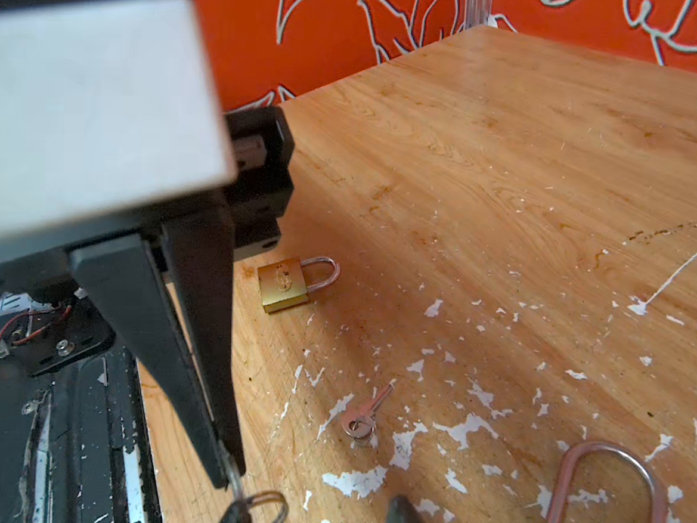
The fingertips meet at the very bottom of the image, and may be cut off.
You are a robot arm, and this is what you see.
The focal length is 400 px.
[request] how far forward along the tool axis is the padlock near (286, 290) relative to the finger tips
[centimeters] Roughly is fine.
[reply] ~24 centimeters
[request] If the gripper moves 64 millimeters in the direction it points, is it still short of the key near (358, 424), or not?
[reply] yes
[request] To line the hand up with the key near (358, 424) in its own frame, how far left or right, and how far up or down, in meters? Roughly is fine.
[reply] right 0.03 meters / down 0.10 meters
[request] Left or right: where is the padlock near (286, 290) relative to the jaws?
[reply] left
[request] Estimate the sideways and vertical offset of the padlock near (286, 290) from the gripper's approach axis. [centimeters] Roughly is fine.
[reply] left 2 centimeters / down 7 centimeters
